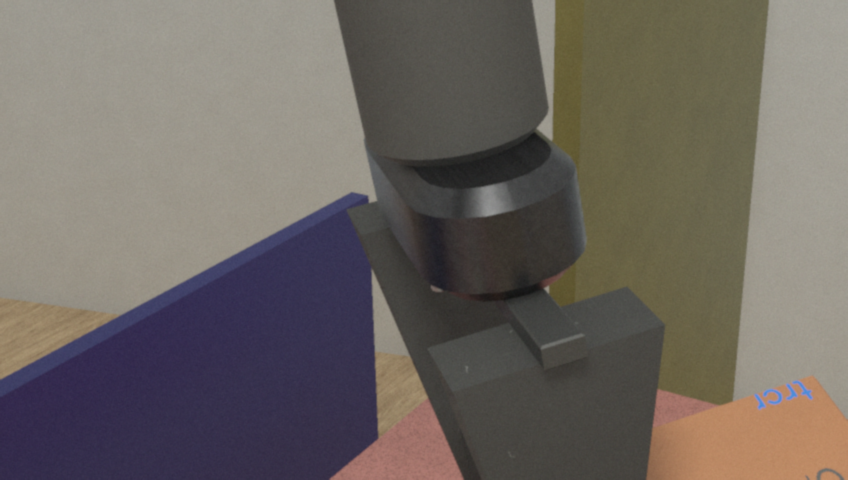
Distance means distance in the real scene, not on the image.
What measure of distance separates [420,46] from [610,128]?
45.79 inches

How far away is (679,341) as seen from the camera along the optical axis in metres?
1.77

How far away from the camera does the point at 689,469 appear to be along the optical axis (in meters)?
0.33

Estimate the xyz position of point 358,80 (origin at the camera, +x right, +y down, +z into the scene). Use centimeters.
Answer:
(-1.5, -3.6, 27.0)

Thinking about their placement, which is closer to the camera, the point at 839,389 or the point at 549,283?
the point at 549,283

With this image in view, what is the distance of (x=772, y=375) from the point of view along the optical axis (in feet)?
8.42

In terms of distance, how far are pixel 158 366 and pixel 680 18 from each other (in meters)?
0.86

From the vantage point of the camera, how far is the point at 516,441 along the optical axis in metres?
0.26

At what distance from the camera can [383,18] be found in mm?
255

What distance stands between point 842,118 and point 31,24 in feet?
5.96

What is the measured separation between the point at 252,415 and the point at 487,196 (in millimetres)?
863

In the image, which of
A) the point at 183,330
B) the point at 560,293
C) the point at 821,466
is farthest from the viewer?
the point at 560,293

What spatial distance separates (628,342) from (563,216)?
0.099 feet

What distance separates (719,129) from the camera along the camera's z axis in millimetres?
1740

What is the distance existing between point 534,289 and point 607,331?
0.02m

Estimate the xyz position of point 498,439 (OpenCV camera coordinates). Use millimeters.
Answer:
(16, 43, 260)

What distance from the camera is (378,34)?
25.8 centimetres

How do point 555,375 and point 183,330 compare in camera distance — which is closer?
point 555,375

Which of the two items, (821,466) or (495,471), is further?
(821,466)

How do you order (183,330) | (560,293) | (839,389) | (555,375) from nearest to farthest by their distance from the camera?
(555,375), (183,330), (560,293), (839,389)

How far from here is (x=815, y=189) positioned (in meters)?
2.39

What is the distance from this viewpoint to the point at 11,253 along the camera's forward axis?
3121 mm

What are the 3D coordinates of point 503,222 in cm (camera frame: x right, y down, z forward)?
(1.7, -0.4, 25.4)
